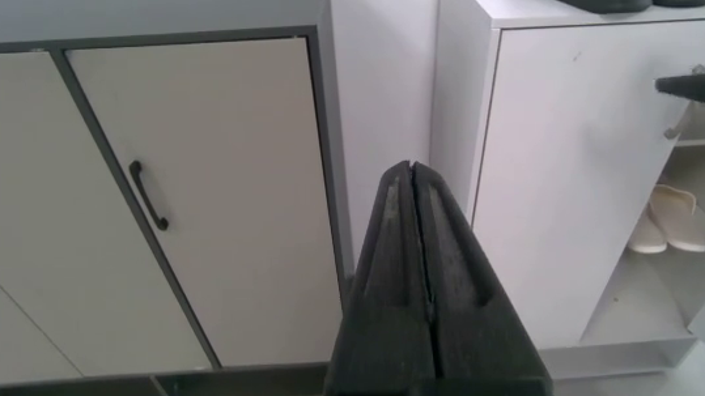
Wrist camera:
Give the depth of the point at (498,187) relative to the camera. The camera is 49.5 cm from the point at (498,187).
Quick one: the point at (555,184) nearer the lens than the point at (236,72)? Answer yes or no. no
What's the camera-distance offset of the point at (399,136) beyond the point at (529,86)? The point at (399,136) is farther by 30.5 cm.
need distance the point at (226,246) to the point at (236,72) Straight line: 22.5 cm.
What's the z-distance of the point at (603,353) from the camera? That's 78.3 cm.
